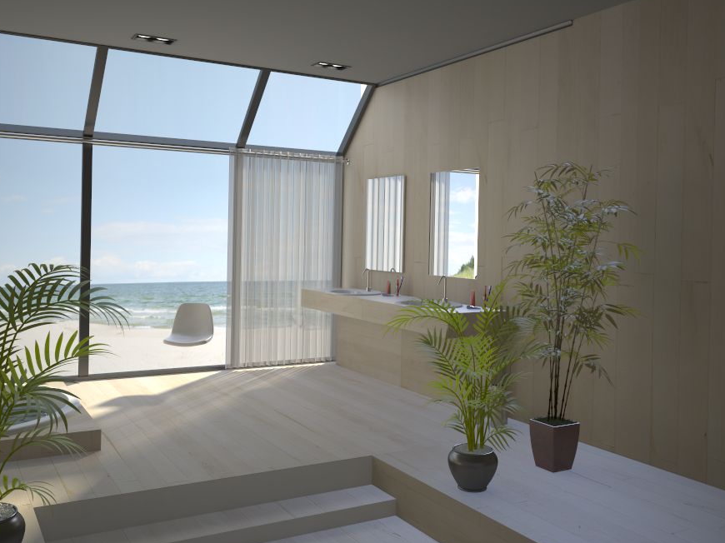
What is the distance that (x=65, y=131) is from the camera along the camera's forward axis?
6.28 m

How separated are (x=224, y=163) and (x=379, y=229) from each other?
10811 millimetres

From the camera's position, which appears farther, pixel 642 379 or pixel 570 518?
pixel 642 379

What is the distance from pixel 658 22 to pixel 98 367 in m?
14.7

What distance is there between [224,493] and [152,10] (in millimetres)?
3078

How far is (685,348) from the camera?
4.10 meters

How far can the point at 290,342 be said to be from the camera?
7.26 metres

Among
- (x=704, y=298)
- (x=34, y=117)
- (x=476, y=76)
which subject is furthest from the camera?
(x=34, y=117)

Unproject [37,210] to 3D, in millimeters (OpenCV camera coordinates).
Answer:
(-6850, -1298, 15642)

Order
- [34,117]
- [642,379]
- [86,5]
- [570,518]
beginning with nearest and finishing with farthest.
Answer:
1. [570,518]
2. [642,379]
3. [86,5]
4. [34,117]

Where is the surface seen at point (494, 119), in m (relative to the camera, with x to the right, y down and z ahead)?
(0.99, -1.14, 5.49)

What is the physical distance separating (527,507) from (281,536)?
4.13 feet

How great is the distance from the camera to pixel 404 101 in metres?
6.56

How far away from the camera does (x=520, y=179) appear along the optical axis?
5249mm

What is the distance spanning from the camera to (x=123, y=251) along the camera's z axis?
16415mm

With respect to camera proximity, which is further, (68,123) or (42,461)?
(68,123)

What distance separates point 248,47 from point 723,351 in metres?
3.99

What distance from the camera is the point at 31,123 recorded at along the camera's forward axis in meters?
15.5

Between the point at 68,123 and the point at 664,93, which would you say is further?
the point at 68,123

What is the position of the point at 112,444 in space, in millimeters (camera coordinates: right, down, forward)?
(-1525, 1051, 4565)

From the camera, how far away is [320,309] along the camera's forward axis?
6.86 meters

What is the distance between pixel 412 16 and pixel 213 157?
501 inches

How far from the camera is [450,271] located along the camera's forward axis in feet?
19.7
